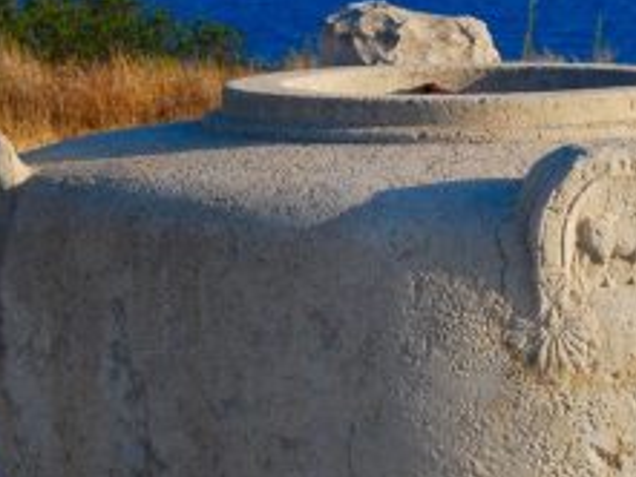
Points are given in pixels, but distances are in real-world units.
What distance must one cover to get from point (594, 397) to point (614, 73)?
1538 mm

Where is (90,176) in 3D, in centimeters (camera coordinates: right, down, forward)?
(-50, -14, 628)

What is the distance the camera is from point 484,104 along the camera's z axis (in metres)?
6.21

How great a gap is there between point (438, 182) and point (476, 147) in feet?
0.91

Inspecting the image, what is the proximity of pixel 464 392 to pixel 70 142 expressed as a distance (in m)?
1.56

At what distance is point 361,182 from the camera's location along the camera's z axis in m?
5.90

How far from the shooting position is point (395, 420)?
581 centimetres

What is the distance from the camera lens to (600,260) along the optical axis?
573cm

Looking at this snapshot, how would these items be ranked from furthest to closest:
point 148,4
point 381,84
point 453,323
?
point 148,4 > point 381,84 > point 453,323

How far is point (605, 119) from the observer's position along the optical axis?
6.28 m

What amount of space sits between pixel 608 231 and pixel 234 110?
1.28 meters

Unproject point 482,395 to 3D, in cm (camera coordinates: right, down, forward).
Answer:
(34, 32, 578)

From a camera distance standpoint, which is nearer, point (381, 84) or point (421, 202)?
point (421, 202)

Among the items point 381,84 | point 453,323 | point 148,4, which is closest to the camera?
point 453,323

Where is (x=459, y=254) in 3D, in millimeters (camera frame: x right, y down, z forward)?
(286, 32, 5739)

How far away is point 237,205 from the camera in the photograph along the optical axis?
19.4 feet

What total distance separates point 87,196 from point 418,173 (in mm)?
747

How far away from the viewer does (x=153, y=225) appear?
235 inches

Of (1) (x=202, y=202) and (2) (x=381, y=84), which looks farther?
(2) (x=381, y=84)

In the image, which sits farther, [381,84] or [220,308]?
[381,84]

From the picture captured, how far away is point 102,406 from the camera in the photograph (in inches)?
240

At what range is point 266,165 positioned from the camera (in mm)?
6131

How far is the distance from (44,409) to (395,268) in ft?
3.19
